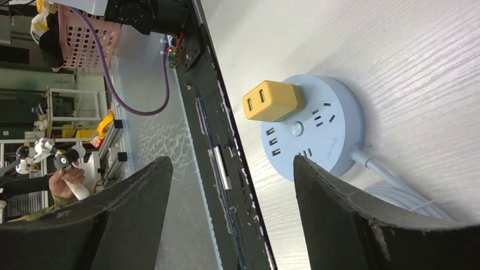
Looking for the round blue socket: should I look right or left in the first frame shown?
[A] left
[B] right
[B]

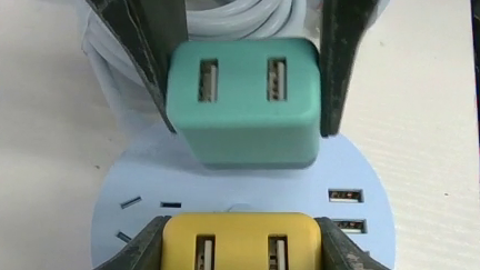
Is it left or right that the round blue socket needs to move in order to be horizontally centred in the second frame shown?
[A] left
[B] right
[B]

